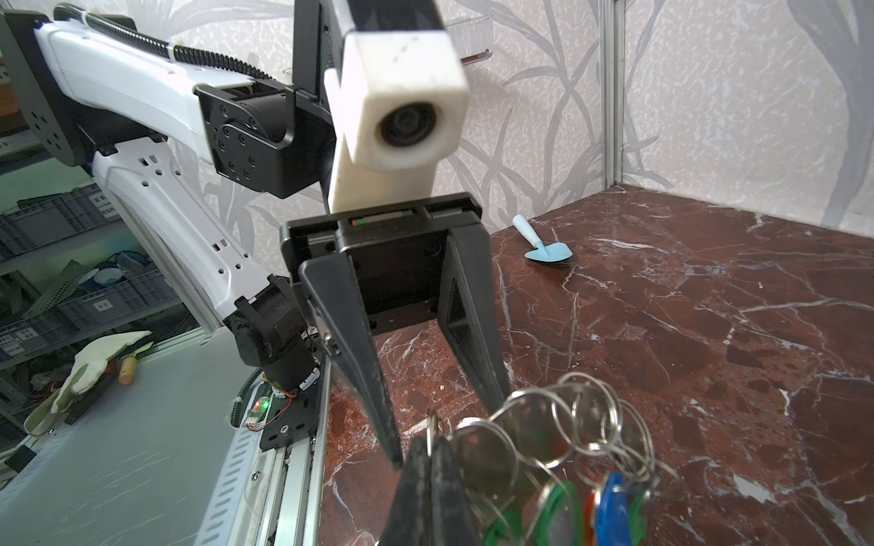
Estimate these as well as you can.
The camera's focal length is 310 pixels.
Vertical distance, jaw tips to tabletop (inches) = 8.1
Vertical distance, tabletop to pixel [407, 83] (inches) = 11.6
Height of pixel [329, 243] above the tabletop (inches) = 9.7
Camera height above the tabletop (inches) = 11.5
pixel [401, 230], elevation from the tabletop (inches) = 9.6
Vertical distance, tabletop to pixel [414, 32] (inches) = 12.0
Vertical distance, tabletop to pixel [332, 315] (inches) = 9.1
